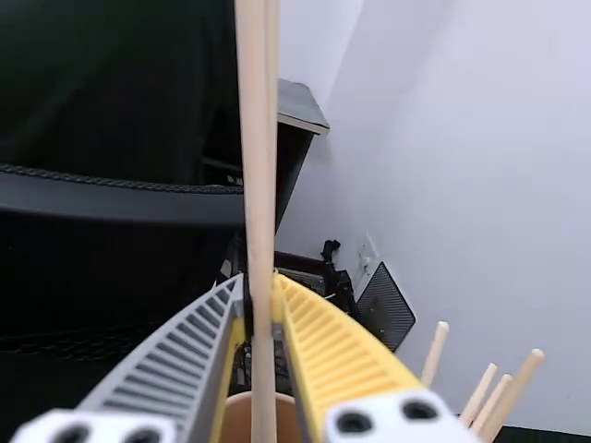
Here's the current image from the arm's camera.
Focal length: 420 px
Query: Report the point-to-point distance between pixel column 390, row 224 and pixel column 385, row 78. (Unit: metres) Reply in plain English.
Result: The 3D distance between pixel column 390, row 224 and pixel column 385, row 78 comes to 0.50 meters.
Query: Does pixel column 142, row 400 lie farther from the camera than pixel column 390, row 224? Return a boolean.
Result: False
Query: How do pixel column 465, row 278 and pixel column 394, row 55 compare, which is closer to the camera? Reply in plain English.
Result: Of pixel column 465, row 278 and pixel column 394, row 55, the camera is closer to pixel column 465, row 278.
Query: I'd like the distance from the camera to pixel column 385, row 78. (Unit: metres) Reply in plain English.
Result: Measured from the camera, pixel column 385, row 78 is 1.42 meters away.
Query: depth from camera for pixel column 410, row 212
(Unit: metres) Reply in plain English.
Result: Measured from the camera, pixel column 410, row 212 is 1.26 meters away.
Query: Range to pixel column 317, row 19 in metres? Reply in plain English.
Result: Pixel column 317, row 19 is at a depth of 1.41 meters.
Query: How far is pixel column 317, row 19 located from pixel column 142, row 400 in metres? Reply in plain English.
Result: The estimated distance from pixel column 142, row 400 to pixel column 317, row 19 is 1.50 meters.
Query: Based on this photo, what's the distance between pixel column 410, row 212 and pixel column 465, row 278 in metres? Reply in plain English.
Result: Measured point to point, pixel column 410, row 212 and pixel column 465, row 278 are 0.31 meters apart.
